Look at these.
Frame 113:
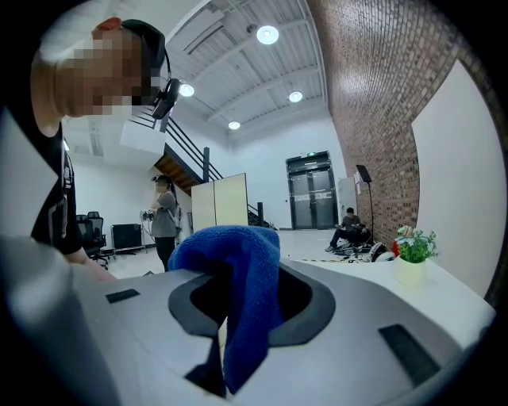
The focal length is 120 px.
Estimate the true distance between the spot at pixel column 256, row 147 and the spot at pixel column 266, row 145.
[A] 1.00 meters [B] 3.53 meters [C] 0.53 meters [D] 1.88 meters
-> C
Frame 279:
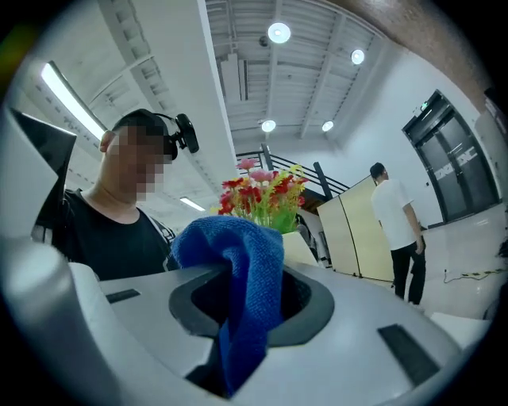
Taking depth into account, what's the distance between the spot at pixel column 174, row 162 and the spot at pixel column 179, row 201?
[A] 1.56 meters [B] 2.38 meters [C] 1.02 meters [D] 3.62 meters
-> B
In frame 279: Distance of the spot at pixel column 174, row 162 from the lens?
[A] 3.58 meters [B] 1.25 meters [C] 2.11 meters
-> C
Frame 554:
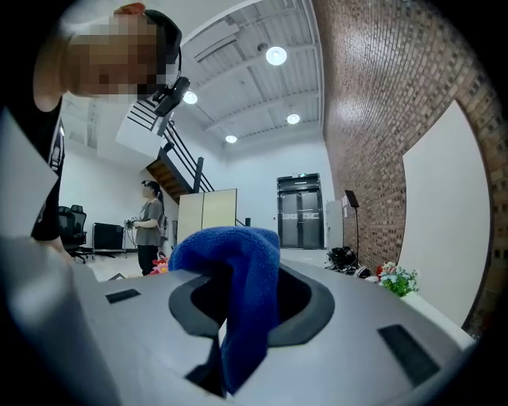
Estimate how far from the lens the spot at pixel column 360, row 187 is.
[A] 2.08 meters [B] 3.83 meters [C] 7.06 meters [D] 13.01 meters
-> A
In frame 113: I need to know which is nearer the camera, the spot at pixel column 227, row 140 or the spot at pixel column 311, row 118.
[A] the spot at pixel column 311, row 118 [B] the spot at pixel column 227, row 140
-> A
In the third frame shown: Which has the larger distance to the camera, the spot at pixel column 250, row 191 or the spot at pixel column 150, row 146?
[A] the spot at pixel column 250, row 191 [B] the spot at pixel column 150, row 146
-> A
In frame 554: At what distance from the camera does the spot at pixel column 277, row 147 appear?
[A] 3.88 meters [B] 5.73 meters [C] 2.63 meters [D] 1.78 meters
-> B
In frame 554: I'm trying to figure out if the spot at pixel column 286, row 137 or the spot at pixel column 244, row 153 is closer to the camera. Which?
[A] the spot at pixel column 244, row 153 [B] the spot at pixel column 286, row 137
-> B
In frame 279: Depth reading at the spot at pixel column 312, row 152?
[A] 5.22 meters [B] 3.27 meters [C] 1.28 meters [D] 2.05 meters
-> A
